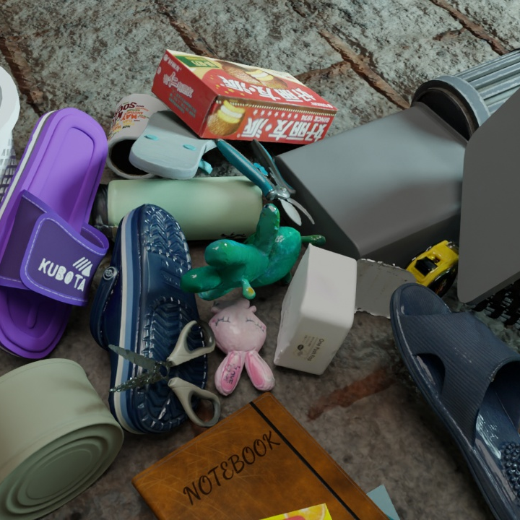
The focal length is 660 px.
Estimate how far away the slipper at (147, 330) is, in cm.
68.2
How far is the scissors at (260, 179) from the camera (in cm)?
77.3
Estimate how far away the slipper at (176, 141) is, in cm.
79.6
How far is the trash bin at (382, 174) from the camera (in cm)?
81.1
